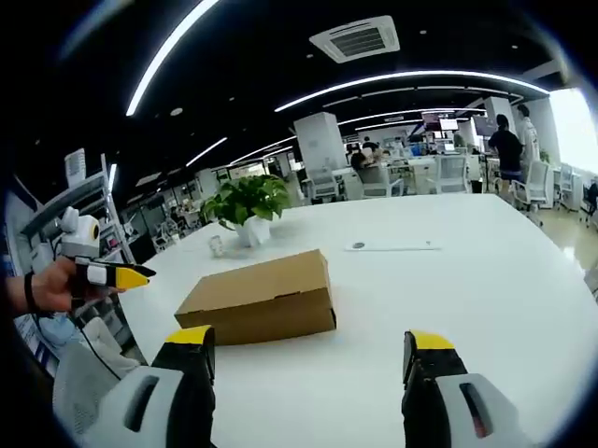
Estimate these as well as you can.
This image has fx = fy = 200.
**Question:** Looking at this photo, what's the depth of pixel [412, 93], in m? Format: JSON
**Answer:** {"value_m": 3.90}

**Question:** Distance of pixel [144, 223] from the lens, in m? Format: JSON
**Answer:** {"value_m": 4.61}

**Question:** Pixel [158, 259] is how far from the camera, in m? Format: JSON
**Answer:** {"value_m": 1.15}

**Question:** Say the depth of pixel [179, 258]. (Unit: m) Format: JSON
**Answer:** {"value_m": 1.00}

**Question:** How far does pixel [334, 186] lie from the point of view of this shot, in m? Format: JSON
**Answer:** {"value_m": 3.34}

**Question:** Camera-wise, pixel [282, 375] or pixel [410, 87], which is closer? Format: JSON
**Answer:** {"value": "pixel [282, 375]"}

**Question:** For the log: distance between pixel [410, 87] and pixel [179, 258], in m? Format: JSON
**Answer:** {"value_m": 6.01}

